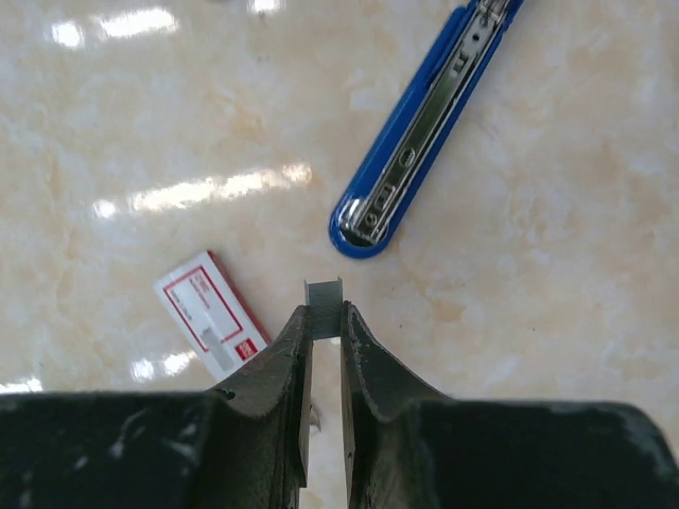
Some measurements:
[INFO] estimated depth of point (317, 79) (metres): 0.235
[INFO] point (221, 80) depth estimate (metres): 0.233
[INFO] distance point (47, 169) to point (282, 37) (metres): 0.153
